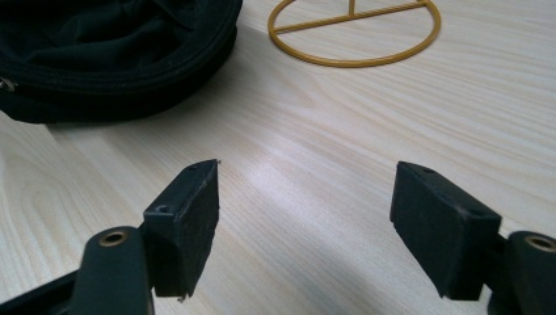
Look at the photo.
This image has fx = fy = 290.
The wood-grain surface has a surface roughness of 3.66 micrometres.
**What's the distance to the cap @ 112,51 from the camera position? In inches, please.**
Depth: 7.7 in.

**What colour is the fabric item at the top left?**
The fabric item is black.

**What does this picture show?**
A robot gripper's two open dark jaws are over a pale wood-grain surface, with a black fabric item and a gold wire object with a round base beyond them.

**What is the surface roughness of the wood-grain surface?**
3.66 micrometres

